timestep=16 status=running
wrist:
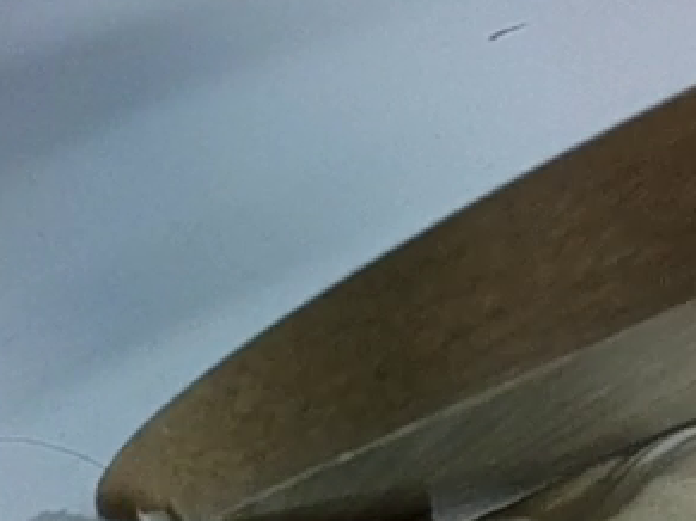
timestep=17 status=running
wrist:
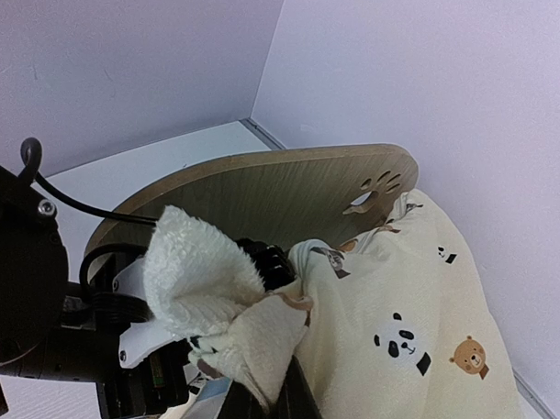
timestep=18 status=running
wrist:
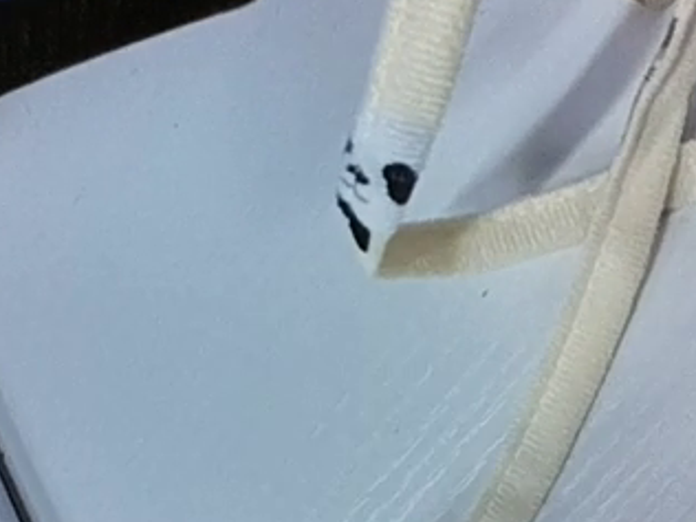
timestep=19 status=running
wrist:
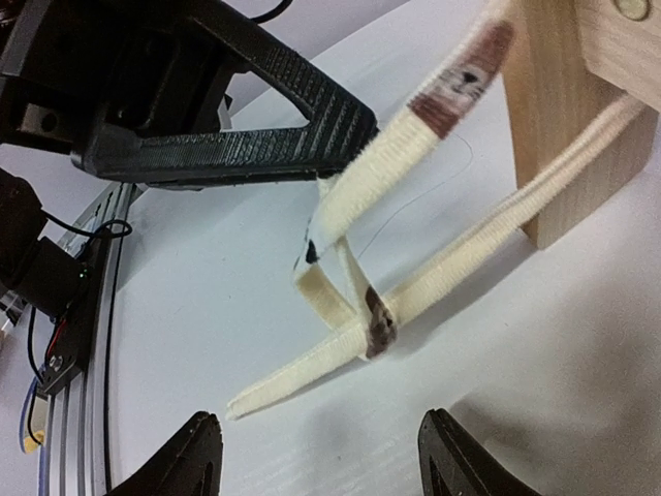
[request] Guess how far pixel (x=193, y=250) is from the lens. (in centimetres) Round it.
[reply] 25
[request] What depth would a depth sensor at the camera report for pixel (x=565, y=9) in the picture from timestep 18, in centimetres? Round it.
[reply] 15
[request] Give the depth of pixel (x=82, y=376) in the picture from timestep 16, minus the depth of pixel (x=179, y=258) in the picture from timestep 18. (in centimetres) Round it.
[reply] 7
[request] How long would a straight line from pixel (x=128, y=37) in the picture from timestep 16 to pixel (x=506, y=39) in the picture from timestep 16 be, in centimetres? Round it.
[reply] 18
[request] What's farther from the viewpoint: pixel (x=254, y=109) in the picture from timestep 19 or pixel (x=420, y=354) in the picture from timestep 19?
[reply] pixel (x=254, y=109) in the picture from timestep 19
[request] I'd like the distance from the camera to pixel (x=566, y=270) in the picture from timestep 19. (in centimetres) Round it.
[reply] 11
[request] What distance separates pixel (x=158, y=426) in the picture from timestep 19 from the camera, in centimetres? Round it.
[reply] 17
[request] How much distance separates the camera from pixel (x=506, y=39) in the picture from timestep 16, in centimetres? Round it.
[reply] 39
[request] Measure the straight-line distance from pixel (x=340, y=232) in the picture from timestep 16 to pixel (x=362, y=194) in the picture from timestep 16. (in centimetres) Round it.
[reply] 2
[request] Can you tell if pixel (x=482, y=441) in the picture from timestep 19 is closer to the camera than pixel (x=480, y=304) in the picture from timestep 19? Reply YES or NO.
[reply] YES
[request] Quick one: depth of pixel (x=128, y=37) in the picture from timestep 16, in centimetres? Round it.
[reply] 36
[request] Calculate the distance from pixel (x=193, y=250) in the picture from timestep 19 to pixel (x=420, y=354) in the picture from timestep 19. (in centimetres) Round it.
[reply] 19
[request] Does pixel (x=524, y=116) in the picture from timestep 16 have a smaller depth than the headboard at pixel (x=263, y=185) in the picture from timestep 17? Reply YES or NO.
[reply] NO
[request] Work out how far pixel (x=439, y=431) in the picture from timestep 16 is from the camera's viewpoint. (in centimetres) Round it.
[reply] 6
